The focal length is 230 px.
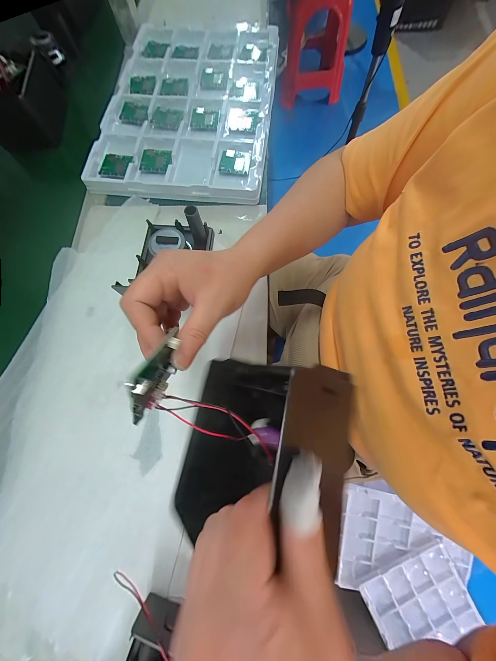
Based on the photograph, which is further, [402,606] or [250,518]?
[402,606]

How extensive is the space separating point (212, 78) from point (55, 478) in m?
0.782

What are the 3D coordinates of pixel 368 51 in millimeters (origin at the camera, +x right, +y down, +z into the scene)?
(844, -1965, 1616)

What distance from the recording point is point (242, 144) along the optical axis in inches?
16.92

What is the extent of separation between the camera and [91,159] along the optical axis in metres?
0.421

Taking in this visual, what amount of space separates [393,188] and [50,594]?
0.577 m

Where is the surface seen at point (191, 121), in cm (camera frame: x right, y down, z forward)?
(-11.1, -41.1, 45.2)

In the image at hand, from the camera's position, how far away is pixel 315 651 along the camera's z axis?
9.5cm

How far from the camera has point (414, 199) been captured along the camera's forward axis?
197mm

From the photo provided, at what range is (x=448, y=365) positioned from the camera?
17.5 cm

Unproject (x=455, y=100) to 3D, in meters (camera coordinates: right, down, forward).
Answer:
(0.158, -0.175, 0.175)

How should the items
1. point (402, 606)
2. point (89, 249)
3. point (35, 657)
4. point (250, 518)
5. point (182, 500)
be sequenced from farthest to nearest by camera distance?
point (402, 606) > point (89, 249) > point (35, 657) > point (182, 500) > point (250, 518)

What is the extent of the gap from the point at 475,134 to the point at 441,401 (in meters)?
0.184

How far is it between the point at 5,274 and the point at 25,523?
57.1 centimetres

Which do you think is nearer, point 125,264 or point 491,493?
point 491,493

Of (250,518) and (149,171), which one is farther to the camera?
(149,171)

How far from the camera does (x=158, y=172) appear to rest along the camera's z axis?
425mm

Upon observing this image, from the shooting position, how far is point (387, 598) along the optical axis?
0.760 meters

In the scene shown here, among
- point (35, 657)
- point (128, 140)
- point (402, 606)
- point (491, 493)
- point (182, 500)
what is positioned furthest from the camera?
point (402, 606)

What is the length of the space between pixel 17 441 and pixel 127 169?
46.2 cm

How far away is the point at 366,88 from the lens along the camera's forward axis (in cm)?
85.6

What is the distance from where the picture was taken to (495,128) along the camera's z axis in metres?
0.146

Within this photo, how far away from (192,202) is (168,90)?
0.285 m
